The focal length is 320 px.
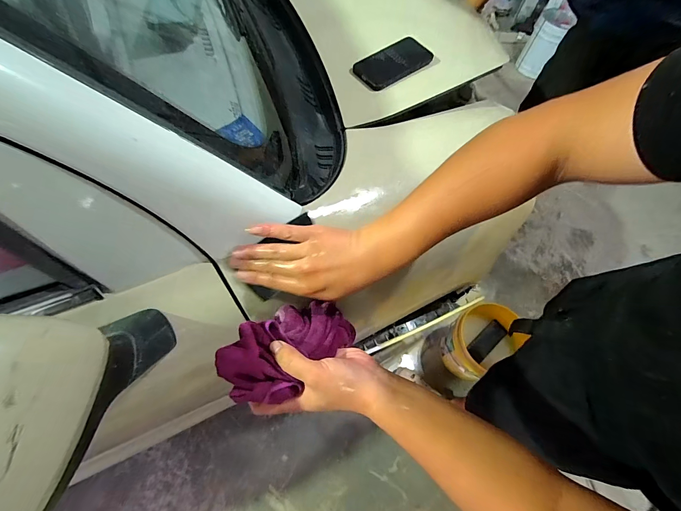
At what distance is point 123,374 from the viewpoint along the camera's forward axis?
0.302 meters

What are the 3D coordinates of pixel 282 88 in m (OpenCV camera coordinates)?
(-0.103, -0.296, 0.563)

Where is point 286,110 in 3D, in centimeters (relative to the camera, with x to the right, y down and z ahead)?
(-9.0, -24.3, 53.1)

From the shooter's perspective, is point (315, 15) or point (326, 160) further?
point (315, 15)

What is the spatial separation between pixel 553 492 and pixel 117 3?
99.3cm

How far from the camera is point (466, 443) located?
0.320 meters

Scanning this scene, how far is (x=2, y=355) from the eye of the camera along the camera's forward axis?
207 mm

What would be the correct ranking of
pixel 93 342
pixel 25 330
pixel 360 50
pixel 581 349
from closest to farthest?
pixel 25 330 → pixel 93 342 → pixel 581 349 → pixel 360 50

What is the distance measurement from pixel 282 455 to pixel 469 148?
1.126 m

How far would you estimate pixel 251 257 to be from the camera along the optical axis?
0.379 meters

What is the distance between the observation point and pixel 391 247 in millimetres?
360

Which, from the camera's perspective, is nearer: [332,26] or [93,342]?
[93,342]

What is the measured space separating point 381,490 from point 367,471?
68 millimetres

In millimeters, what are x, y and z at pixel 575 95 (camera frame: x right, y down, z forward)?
(232, -158, 313)

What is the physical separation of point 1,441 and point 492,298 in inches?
56.85

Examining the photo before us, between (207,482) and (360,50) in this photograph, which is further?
(360,50)

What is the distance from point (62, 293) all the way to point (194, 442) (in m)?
0.966

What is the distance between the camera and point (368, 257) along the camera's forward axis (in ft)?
1.191

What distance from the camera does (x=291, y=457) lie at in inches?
42.06

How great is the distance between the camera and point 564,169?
313 millimetres

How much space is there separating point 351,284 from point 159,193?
0.219 metres

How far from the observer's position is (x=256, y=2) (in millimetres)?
733

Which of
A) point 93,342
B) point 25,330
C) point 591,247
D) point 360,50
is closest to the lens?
point 25,330
